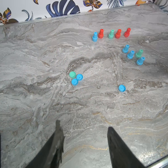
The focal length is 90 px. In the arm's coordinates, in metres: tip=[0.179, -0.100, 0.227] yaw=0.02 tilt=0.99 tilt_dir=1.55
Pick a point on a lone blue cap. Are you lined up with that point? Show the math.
Lone blue cap: at (122, 87)
Where the gripper would land if lowered vertically: (81, 135)
Error right in the image ~ 0.155 m
Error up in the image ~ 0.150 m
Image right, in the arm's axes = (cos(yaw), sin(yaw)) = (cos(0.02), sin(0.02)) = (1.000, 0.020)
Image up, in the arm's axes = (-sin(yaw), cos(yaw)) = (-0.020, 1.000)
Move = error right * image right + error up * image up = 0.155 * (1.000, 0.020) + 0.150 * (-0.020, 1.000) = (0.152, 0.153) m
Target = tip + move = (0.179, -0.100) + (0.152, 0.153) = (0.331, 0.053) m
Distance to move = sqrt(0.152**2 + 0.153**2) = 0.216 m
Lined up (within 0.02 m)? 0.216 >= 0.02, so no
